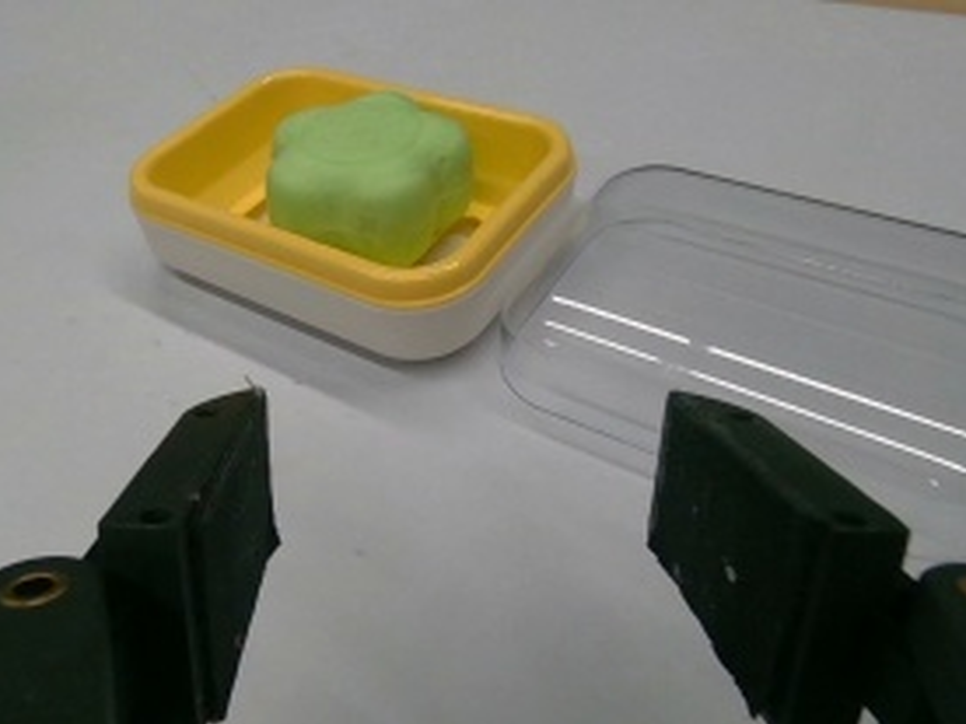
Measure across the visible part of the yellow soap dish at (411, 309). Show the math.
Physical span ≈ 13.8 cm
Edges: (139, 162), (548, 256)
Span in pixels = √((548 - 139)² + (256 - 162)²) = 420 px
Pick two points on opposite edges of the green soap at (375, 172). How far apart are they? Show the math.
Physical span ≈ 6.3 cm
Edges: (274, 139), (466, 203)
Span in pixels = √((466 - 274)² + (203 - 139)²) = 202 px
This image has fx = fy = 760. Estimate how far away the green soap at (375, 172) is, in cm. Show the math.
Distance = focal length × physical span / span in pixels = 760 × 6.3 / 202 = 23.7 cm
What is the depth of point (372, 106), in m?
0.239
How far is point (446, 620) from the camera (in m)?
0.173
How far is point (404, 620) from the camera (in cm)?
17.5
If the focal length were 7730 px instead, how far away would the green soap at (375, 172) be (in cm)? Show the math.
Distance = focal length × physical span / span in pixels = 7730 × 6.3 / 202 = 241.1 cm
